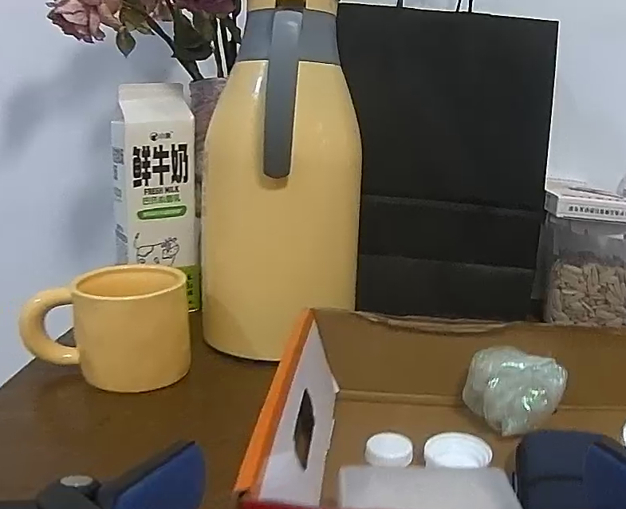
Of the yellow flask located at <278, 211> and the milk carton located at <155, 179>, which is a longer way from the camera?
Answer:
the milk carton
Estimate how far from the lens the yellow mug located at <132, 327> is. (in inches)
Answer:
about 16.8 in
camera to the dark blue pouch located at <545, 462> distance pls
(in inches)
Answer:
about 11.9 in
Find the distance between the table located at <0, 419> and the camera. (in inches)
Answer:
about 15.1 in
